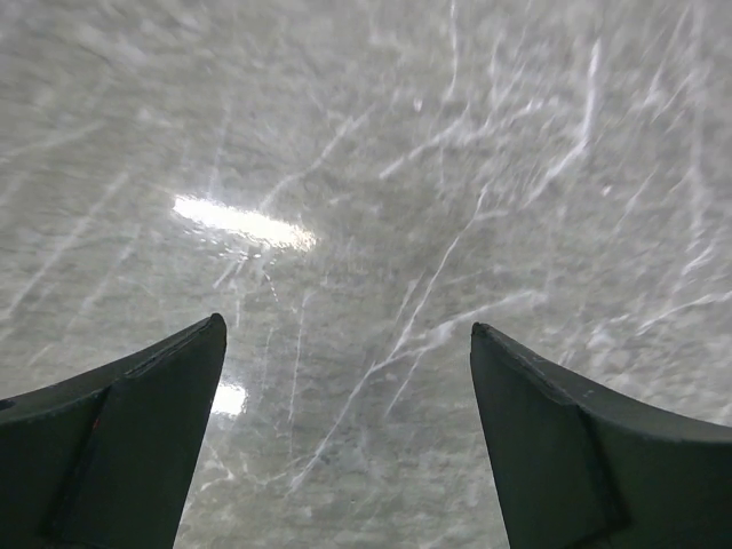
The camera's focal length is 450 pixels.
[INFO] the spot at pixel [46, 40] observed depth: 313 mm
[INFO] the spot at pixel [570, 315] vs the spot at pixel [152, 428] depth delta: 271 mm
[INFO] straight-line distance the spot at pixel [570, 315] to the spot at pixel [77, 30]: 434 mm
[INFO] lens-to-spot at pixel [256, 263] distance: 333 mm
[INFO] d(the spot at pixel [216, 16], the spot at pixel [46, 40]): 119 mm
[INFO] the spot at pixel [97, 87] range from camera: 318 mm
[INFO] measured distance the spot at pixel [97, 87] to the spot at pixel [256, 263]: 169 mm
